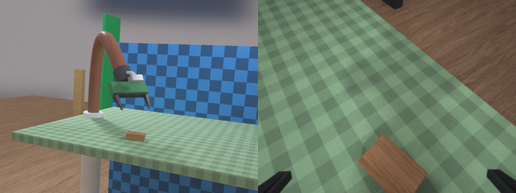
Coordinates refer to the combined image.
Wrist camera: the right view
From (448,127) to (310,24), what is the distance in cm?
33.7

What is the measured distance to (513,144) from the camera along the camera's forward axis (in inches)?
7.14

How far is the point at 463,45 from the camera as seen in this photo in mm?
1215

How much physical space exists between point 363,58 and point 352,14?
14.5 cm

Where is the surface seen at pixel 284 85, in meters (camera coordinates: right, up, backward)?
(-0.163, 0.017, -0.234)

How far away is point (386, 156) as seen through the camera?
0.157m

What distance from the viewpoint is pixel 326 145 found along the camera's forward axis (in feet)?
0.606

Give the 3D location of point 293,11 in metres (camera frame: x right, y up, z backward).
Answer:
(-0.220, 0.198, -0.346)

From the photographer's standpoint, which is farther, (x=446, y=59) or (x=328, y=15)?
(x=446, y=59)

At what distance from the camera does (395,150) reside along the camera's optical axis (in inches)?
6.28

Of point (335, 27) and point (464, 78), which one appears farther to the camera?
point (464, 78)

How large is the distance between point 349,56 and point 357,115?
119mm

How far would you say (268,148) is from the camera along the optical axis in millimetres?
184

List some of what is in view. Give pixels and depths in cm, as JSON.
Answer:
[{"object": "block", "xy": [392, 167], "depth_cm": 15.1}]

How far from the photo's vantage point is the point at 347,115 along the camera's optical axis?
0.205 metres

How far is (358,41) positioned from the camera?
0.286 m

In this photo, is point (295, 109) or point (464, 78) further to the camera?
point (464, 78)

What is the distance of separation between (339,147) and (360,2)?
0.343 meters
